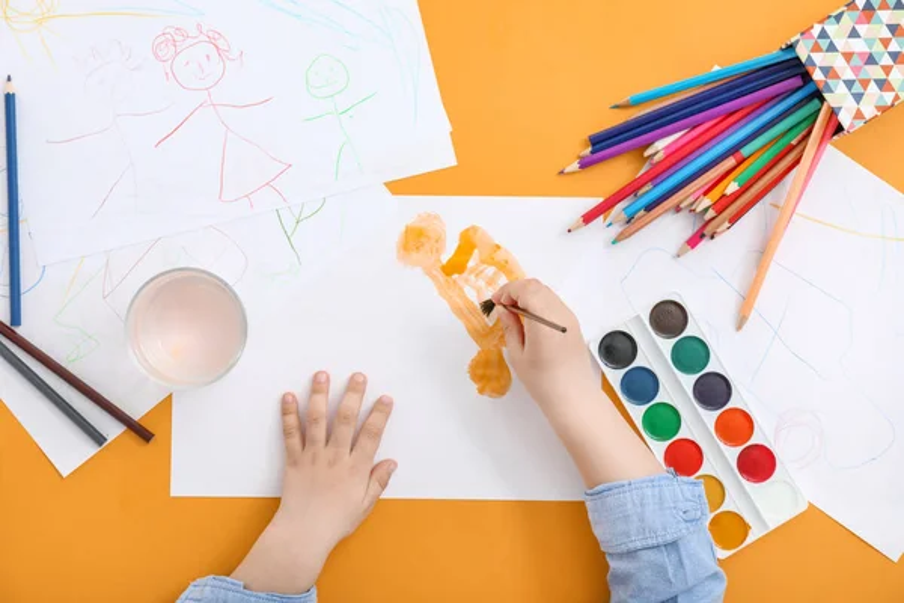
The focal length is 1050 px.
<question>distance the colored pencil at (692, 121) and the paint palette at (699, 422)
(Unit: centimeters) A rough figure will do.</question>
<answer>20</answer>
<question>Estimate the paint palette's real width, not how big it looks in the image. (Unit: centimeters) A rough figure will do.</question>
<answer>7</answer>
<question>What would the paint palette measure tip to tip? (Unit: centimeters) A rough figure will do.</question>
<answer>17</answer>
